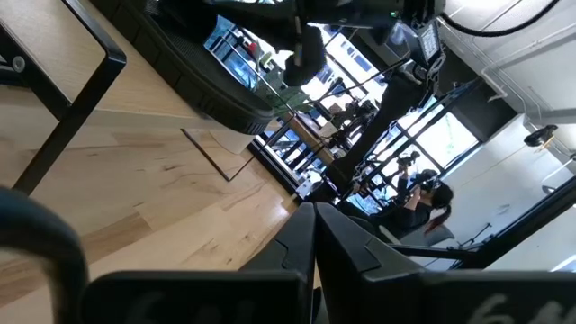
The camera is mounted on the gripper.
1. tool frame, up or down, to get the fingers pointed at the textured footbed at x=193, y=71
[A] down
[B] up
[B] up
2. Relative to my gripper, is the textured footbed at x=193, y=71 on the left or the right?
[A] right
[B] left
[B] left
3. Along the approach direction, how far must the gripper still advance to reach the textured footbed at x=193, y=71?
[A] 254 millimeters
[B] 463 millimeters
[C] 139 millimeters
[C] 139 millimeters
